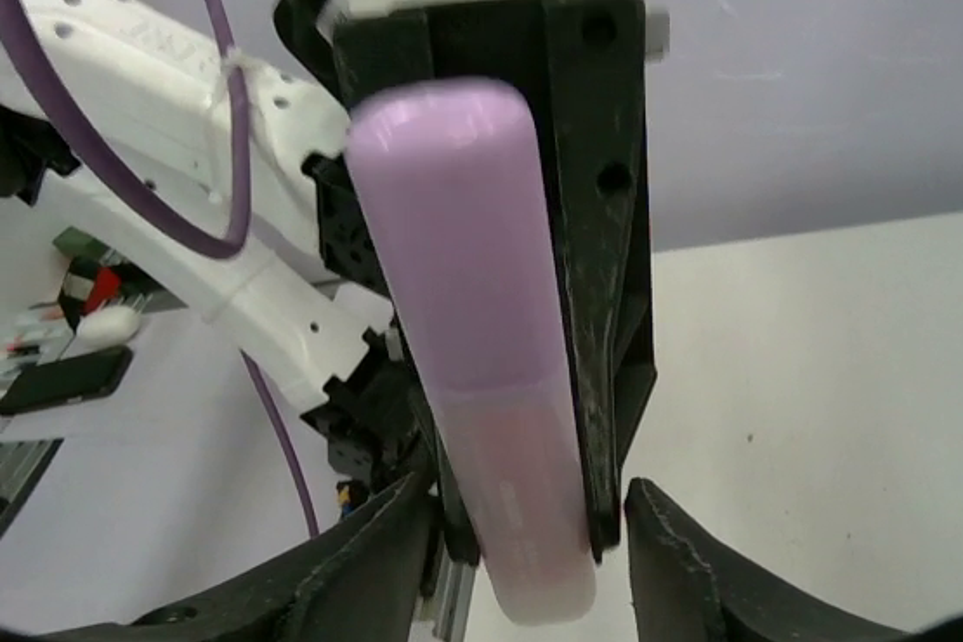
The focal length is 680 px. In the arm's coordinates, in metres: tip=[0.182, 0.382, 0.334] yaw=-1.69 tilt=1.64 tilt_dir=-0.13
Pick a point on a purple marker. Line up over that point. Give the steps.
Purple marker: pixel (441, 153)
Spot straight below the gripper: (527, 492)
Offset right in the picture ≈ 0.010 m (measured in the arm's xy plane; from this camera angle, the point appears left of the landing spot)
Offset up in the picture ≈ -0.012 m (measured in the arm's xy plane; from this camera angle, the point appears above the landing spot)
Picture right, in the arm's axes = (cos(yaw), sin(yaw)) = (cos(-1.69), sin(-1.69)) = (-0.119, -0.993)
Picture up, in the arm's axes = (-sin(yaw), cos(yaw)) = (0.993, -0.119)
Move = offset right * picture right + offset up * picture up = 0.010 * (-0.119, -0.993) + (-0.012) * (0.993, -0.119) = (-0.013, -0.009) m
New position = tip + move = (0.182, 0.382) + (-0.013, -0.009) = (0.169, 0.373) m
Distance to move = sqrt((-0.013)^2 + (-0.009)^2) = 0.016 m
Lined up before moving (within 0.02 m)? 0.016 < 0.02, so yes
